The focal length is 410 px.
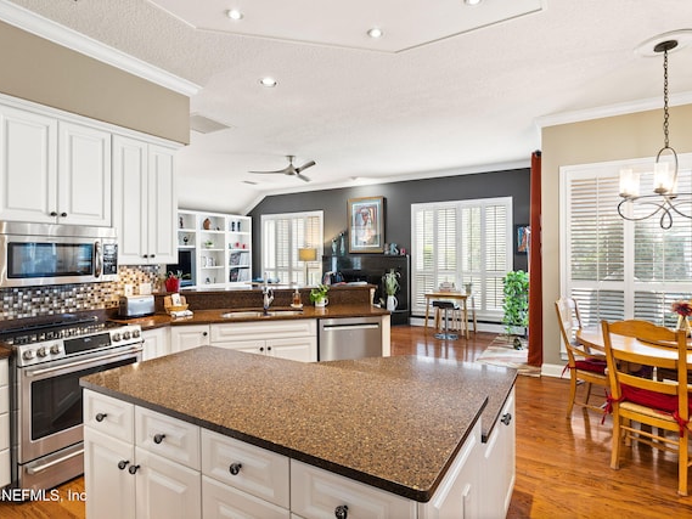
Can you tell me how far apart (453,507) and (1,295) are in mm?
3091

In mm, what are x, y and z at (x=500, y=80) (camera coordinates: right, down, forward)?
(1325, -1535, 3501)

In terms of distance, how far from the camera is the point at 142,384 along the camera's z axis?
59.2 inches

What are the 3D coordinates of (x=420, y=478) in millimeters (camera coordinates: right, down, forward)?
(158, 467, 868)

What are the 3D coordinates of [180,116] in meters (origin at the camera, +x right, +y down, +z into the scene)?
(-1.45, -1.26, 3.54)

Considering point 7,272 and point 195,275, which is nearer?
point 7,272

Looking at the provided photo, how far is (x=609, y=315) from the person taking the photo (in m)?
4.19

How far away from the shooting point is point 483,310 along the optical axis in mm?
7203

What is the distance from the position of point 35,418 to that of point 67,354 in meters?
0.39

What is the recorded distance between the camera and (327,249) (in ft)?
29.4

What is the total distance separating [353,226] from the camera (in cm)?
854

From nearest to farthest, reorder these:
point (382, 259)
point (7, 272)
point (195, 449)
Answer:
point (195, 449) < point (7, 272) < point (382, 259)

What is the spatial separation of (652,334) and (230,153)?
5.47m

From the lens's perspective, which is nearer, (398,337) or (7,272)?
(7,272)

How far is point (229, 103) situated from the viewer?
13.2 feet

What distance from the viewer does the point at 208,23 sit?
8.47 feet

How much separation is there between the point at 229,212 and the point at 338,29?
25.7 feet

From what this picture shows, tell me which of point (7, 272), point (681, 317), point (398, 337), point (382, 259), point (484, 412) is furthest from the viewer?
point (382, 259)

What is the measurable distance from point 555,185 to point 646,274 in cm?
125

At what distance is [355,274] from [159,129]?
5349 millimetres

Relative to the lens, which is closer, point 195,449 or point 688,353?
point 195,449

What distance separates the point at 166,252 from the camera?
140 inches

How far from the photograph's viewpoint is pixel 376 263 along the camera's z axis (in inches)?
316
